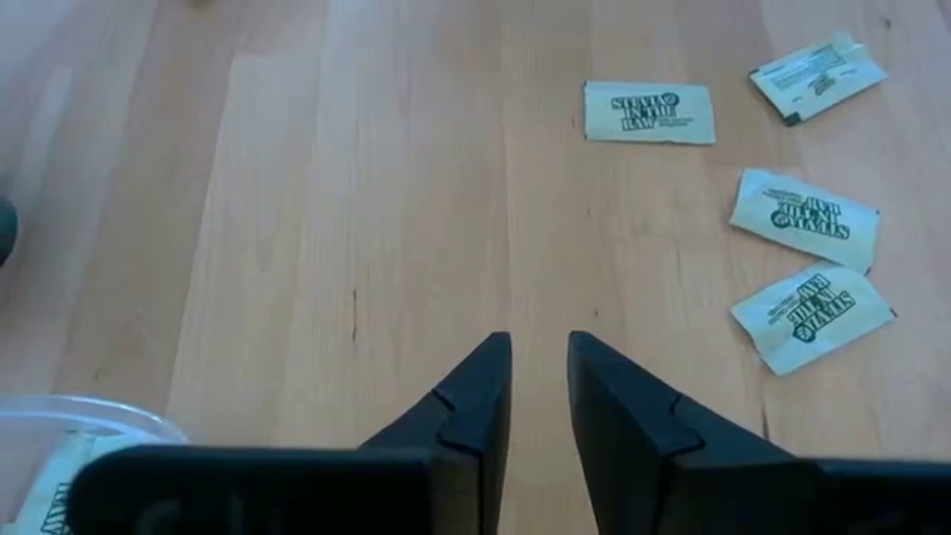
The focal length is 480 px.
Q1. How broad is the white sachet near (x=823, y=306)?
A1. about 3.3 cm

